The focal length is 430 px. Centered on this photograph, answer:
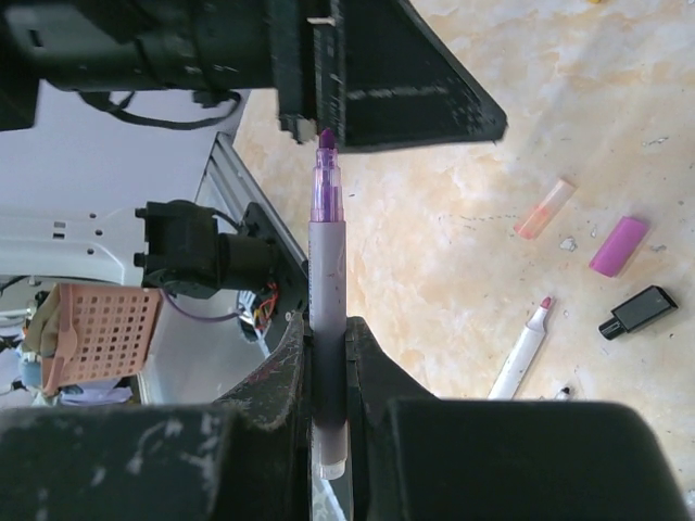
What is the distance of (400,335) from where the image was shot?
13.25 inches

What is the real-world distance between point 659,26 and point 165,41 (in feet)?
0.778

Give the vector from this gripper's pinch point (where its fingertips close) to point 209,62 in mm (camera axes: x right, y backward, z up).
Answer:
(-53, -24, 103)

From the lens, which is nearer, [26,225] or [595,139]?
[595,139]

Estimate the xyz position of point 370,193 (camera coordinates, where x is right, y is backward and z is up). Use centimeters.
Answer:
(2.1, -38.1, 6.3)

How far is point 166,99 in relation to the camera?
2.077 feet

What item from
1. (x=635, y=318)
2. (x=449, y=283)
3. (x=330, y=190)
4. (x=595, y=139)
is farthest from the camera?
(x=449, y=283)

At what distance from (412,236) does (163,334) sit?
662 mm

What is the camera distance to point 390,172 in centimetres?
36.2

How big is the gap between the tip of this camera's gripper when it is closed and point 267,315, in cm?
35.0

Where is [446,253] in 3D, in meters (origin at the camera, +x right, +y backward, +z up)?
(0.072, -0.307, 0.008)

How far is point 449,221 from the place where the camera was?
0.309 metres

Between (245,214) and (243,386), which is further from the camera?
(245,214)

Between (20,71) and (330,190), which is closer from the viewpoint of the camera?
(330,190)

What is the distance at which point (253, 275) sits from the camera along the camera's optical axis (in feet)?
1.525

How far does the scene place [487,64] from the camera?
29.4 cm

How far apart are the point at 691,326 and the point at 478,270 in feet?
0.388

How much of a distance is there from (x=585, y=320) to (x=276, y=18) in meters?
0.210

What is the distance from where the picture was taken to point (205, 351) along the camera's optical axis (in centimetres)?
65.0

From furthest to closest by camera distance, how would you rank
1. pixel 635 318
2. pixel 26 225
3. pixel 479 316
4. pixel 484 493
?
pixel 26 225, pixel 479 316, pixel 635 318, pixel 484 493

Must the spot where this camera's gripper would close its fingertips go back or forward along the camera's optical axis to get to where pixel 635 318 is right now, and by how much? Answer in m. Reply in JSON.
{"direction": "forward", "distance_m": 0.050}

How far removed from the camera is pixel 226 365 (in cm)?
58.1

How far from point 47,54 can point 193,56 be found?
0.197ft

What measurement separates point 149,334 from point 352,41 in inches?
33.32

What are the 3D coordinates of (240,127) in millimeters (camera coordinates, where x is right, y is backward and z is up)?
(-159, -631, 203)

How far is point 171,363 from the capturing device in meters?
0.779

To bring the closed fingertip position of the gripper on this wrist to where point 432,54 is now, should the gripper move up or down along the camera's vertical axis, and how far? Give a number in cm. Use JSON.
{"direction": "up", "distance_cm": 10.6}
